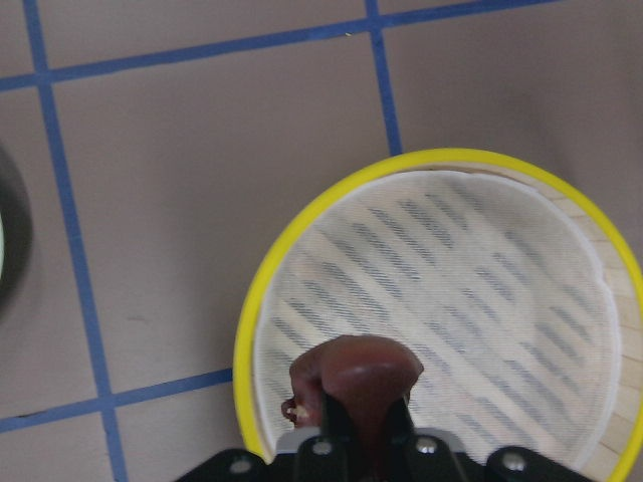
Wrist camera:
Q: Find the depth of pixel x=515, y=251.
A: 11.2 inches
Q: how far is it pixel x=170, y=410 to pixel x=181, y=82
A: 9.4 inches
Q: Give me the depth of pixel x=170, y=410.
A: 13.3 inches
